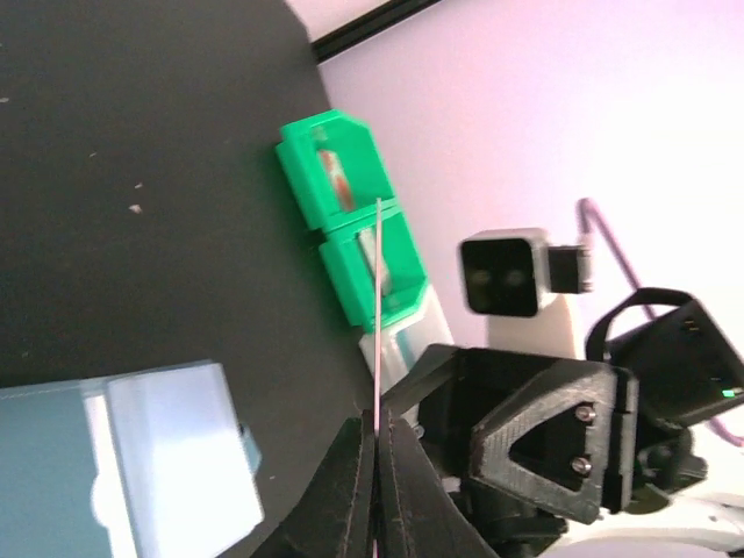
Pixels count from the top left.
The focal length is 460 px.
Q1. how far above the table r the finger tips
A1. around 158 millimetres

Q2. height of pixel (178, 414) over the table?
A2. around 16 millimetres

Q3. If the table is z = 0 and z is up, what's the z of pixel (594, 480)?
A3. around 198 millimetres

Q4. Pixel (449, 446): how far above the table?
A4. around 139 millimetres

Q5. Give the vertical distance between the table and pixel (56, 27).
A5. around 0 millimetres

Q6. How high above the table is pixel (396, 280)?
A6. around 37 millimetres

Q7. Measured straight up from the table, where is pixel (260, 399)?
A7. around 0 millimetres

